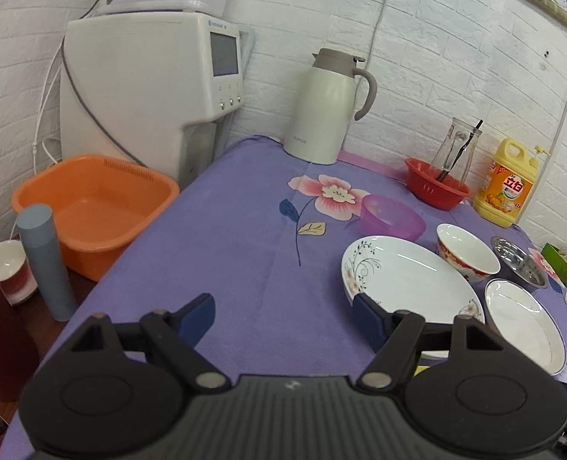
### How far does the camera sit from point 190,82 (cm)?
It's 45.3 cm away.

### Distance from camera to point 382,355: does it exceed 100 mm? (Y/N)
N

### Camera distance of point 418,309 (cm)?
It's roughly 27.8 cm from the lens.

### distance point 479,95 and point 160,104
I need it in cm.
78.0 cm or so.

